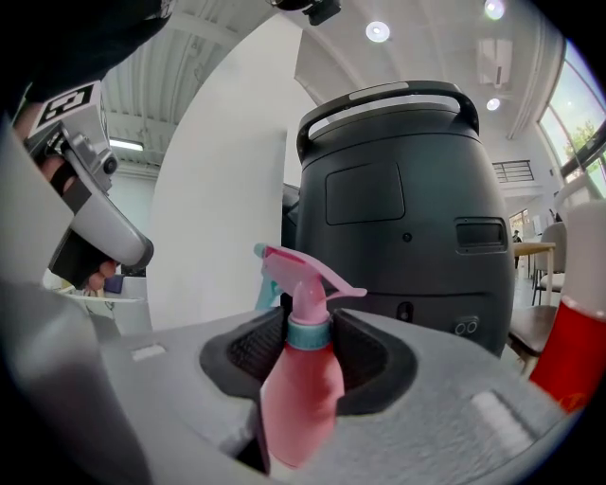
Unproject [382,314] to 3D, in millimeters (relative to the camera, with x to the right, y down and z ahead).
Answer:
(136, 132, 221)

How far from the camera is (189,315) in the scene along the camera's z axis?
0.581ft

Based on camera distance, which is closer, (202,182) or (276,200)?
(202,182)

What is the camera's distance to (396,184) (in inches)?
9.14

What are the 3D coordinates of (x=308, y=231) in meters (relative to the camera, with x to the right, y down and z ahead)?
(0.007, -0.020, 0.337)

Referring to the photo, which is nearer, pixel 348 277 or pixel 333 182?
pixel 348 277

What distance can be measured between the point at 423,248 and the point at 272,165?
0.351 meters

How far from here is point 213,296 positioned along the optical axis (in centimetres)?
20.9

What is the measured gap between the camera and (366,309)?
0.235 metres

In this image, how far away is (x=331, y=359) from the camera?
96 millimetres

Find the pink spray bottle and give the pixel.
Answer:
(298, 392)

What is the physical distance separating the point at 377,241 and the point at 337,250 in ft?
0.261

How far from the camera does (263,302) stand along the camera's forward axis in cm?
12.6

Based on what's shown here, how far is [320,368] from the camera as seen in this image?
9.3cm

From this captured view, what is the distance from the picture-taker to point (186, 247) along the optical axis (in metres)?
0.184

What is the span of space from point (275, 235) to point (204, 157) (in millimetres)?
206

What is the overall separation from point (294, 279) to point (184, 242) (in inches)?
7.72
